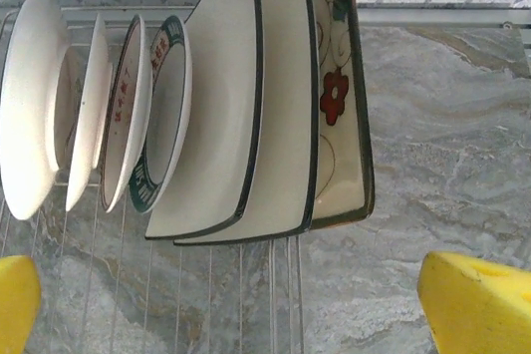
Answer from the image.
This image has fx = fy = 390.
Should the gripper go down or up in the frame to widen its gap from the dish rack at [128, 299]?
Up
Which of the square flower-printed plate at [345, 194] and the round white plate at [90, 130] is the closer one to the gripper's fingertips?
The square flower-printed plate
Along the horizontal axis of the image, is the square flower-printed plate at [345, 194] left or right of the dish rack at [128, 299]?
Right
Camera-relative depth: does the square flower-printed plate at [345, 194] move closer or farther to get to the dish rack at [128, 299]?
Farther
